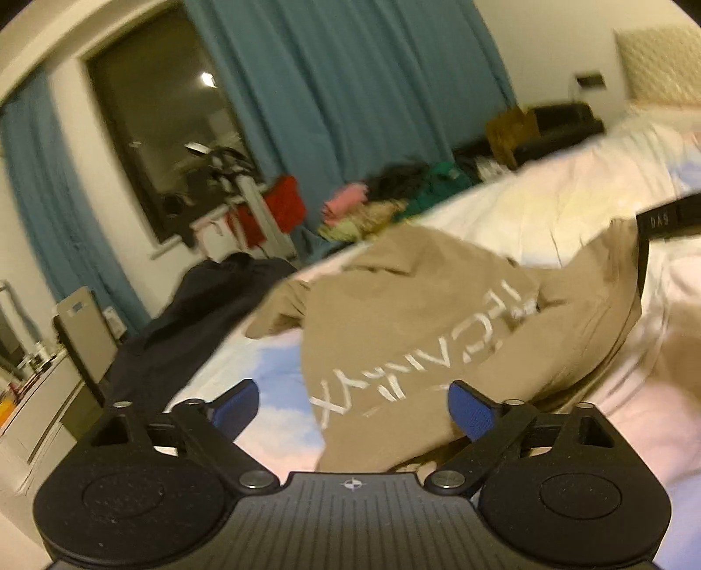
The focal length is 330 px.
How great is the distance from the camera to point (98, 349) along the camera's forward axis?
1112 millimetres

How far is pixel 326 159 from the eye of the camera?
153.6cm

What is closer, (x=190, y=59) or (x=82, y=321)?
(x=82, y=321)

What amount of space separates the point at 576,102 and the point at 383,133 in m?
1.098

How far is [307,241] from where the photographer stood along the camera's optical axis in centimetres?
159.4

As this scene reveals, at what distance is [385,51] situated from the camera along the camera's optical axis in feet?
4.598

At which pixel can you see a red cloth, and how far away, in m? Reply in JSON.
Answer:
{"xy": [281, 206], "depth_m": 1.280}

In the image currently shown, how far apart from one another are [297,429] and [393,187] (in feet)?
4.241

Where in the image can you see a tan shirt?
(416,316)

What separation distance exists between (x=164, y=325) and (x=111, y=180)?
158.4cm

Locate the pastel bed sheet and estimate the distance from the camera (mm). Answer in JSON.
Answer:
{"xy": [548, 206], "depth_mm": 488}

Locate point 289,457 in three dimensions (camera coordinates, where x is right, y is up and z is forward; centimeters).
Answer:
(-6.0, -14.4, 28.2)

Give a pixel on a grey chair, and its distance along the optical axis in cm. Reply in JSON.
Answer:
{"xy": [83, 325], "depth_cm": 105.9}

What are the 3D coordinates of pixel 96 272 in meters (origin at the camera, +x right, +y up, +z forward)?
(-1.530, 0.192, 1.502)

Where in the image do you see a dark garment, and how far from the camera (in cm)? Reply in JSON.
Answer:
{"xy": [189, 325], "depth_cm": 54.1}

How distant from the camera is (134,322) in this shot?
166.8 centimetres

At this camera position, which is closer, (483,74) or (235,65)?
(235,65)

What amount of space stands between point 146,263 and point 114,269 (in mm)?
217

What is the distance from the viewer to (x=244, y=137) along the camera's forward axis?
1.457 meters

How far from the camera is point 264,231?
1.186 metres

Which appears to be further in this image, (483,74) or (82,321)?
(483,74)

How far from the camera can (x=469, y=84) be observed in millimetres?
1568
